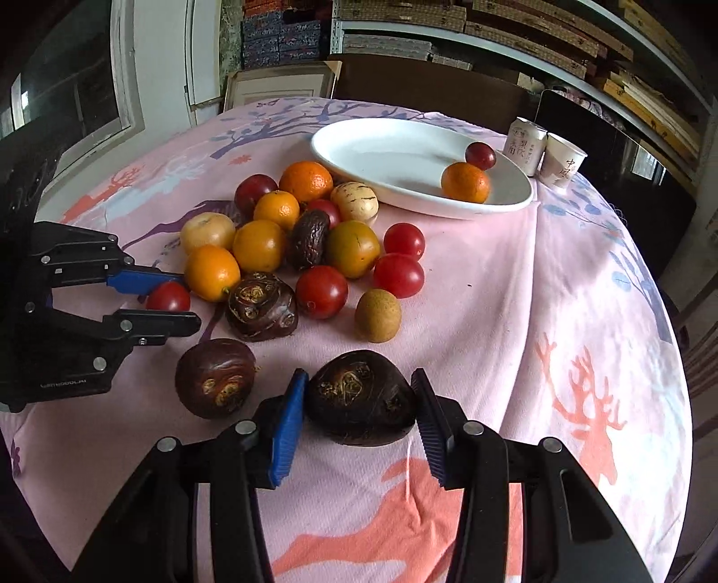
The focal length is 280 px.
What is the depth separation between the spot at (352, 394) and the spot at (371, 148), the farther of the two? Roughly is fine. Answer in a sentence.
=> That's about 9 inches.
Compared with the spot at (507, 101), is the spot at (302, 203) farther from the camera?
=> No
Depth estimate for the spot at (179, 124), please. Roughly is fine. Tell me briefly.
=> Maybe 38 inches.
